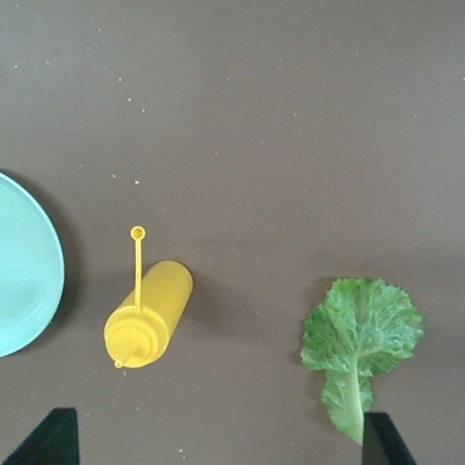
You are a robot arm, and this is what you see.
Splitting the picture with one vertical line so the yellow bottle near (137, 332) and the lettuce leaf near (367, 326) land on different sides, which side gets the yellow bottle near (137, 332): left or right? left
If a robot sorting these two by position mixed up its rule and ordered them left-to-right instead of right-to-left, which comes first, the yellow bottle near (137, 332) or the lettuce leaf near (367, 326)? the yellow bottle
